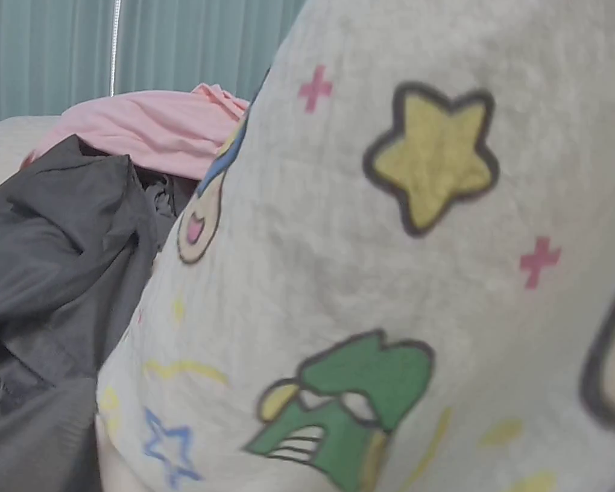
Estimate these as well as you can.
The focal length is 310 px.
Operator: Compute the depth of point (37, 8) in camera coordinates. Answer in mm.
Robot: 717 mm
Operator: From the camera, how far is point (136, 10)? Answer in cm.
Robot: 94.3 cm
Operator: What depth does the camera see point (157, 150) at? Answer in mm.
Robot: 284 mm
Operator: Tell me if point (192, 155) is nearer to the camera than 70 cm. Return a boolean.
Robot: true
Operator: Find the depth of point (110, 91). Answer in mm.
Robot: 1041 mm
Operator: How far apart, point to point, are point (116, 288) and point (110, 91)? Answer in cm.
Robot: 131.9 cm
